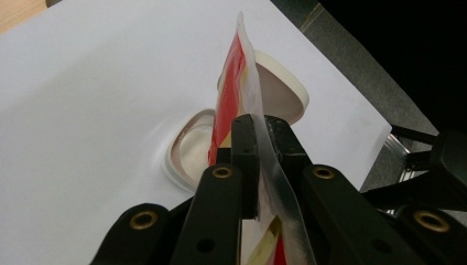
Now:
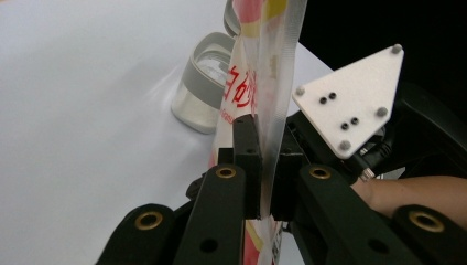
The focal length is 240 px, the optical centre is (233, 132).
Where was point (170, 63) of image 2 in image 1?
[166, 105]
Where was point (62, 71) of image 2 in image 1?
[50, 127]
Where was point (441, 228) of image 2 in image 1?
on the gripper
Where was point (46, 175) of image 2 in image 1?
[34, 245]
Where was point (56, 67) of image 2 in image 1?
[45, 123]
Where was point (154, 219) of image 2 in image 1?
on the gripper
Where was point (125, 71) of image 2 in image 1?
[116, 120]
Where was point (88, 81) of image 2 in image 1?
[77, 136]
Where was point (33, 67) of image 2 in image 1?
[21, 125]
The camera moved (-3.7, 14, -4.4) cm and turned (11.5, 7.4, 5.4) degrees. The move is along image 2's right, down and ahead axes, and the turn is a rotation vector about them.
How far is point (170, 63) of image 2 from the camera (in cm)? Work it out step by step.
In image 1: (166, 105)
Lens distortion: small
Without the rotation = (166, 105) rotated by (-11.5, -7.4, -5.4) degrees = (131, 161)
Shift in y = 161 - 63 = 98 px
Pixels from centre = 161 - 132 = 29 px
Depth = (focal length * move down - pixels from centre * move ahead) / shift = (240 * 14 - 29 * (-4.4)) / 98 = (3360 - (-127.6)) / 98 = 3487.6 / 98 = 35.6 cm
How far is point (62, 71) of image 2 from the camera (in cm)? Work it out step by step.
In image 1: (50, 127)
Lens distortion: small
Without the rotation = (50, 127) rotated by (-11.5, -7.4, -5.4) degrees = (-8, 200)
Shift in y = 200 - 71 = 129 px
Pixels from centre = 200 - 132 = 68 px
Depth = (focal length * move down - pixels from centre * move ahead) / shift = (240 * 14 - 68 * (-4.4)) / 129 = (3360 - (-299.2)) / 129 = 3659.2 / 129 = 28.4 cm
